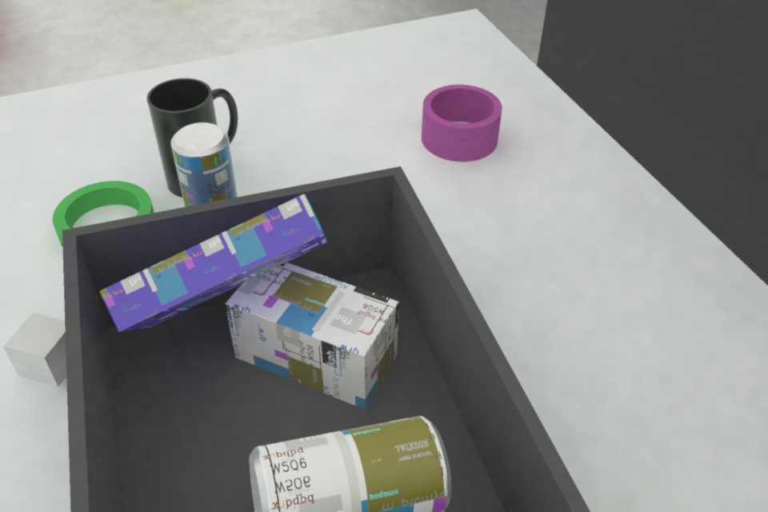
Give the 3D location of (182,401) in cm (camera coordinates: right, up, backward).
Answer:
(-17.3, -12.5, -66.5)

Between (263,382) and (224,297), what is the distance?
4.19 inches

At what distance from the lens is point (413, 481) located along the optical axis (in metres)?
0.488

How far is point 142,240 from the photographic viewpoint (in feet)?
2.191

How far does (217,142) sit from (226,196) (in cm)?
5.9

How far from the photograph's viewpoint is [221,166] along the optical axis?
72.5 centimetres

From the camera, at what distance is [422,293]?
693mm

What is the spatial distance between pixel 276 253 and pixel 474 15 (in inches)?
28.82

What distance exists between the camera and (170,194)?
0.871 m

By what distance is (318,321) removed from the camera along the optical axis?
635 millimetres

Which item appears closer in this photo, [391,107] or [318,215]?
[318,215]

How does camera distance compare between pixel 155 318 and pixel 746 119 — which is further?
pixel 746 119

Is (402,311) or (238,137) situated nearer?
(402,311)

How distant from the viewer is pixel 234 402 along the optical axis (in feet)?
2.181

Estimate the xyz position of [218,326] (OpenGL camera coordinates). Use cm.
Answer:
(-15.6, -6.6, -72.7)

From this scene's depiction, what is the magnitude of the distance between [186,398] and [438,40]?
0.686 metres

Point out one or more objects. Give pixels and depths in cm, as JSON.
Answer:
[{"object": "box", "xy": [214, 266], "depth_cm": 59.3}]

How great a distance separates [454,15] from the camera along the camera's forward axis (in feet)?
3.897
